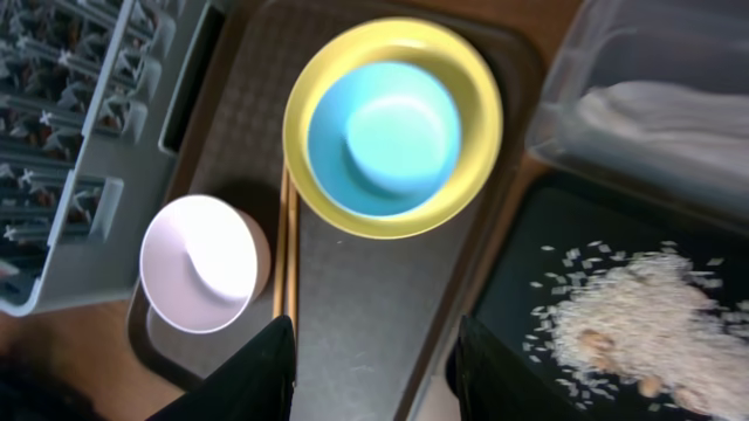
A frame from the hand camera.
If you read the photo like a line of English text, does the white cup @ <204, 247> come before or after the middle?
1: after
2: before
2
Of left or right, which half of the picture lacks the white cup @ <204, 247>?
1: left
2: right
2
